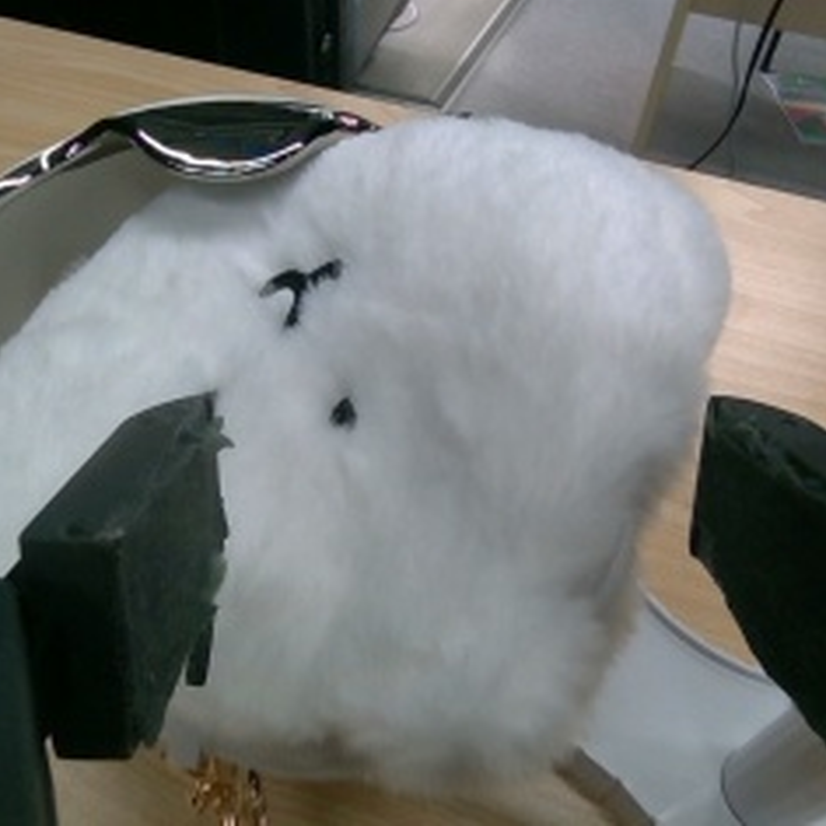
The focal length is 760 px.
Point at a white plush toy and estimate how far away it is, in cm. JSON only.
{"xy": [428, 460], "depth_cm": 11.3}
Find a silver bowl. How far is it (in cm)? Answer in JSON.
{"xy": [183, 134], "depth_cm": 15.9}
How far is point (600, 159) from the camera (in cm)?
12.9
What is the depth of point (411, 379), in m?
0.121
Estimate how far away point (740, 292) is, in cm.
30.9
